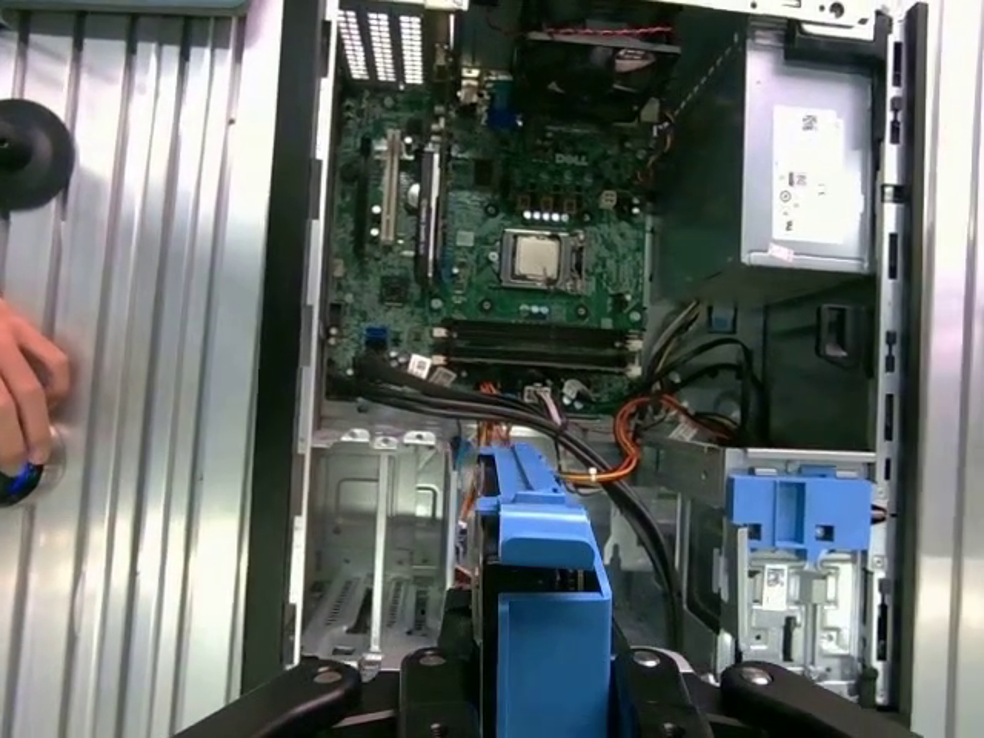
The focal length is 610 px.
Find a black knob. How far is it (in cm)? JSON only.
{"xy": [36, 139], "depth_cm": 45.2}
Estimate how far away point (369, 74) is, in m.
0.447
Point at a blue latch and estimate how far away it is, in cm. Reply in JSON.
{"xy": [815, 514], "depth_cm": 33.1}
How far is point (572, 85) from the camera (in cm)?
39.0
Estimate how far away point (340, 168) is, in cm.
46.3
